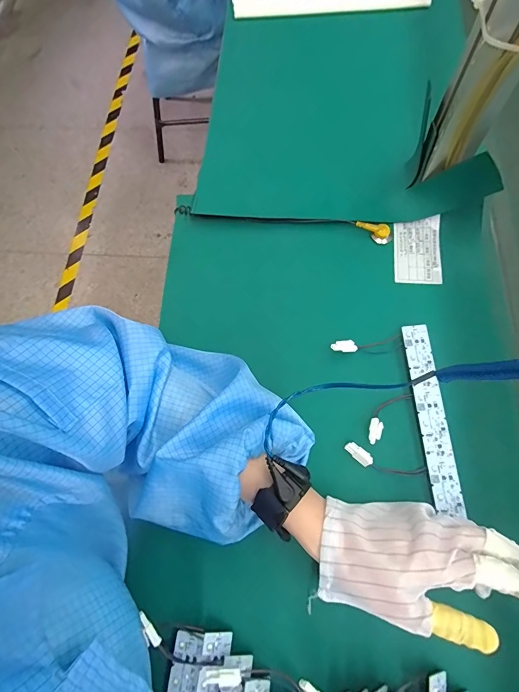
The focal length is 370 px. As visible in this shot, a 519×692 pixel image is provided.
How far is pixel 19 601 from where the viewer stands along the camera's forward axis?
0.591ft

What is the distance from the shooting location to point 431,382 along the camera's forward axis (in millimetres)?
360

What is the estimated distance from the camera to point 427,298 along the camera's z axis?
40.6cm

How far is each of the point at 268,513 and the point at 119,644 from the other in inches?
4.79

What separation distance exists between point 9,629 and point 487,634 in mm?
280

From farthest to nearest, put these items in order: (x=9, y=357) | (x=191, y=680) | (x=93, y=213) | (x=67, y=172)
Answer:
(x=67, y=172)
(x=93, y=213)
(x=191, y=680)
(x=9, y=357)

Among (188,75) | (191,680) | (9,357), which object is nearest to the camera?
(9,357)

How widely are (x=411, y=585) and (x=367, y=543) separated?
0.036 meters

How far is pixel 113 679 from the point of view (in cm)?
18.8

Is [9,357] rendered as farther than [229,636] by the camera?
No

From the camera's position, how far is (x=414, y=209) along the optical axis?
0.433 metres

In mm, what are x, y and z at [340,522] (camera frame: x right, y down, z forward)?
(63, 138, 290)

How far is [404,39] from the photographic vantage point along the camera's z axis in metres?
0.542

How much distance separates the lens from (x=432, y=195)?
0.412 m

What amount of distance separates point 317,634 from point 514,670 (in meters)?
0.149

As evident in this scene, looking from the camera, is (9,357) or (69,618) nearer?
(69,618)

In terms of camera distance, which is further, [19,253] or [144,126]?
[144,126]

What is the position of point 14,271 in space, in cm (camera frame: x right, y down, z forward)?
(-89.4, -27.3, 135.3)

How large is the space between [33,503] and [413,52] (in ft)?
2.275

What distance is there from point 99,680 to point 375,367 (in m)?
0.316

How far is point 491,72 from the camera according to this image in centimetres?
30.3

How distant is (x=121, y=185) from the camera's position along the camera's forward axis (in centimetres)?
147.4

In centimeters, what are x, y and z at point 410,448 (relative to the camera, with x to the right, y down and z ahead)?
(13.9, 9.5, 34.3)
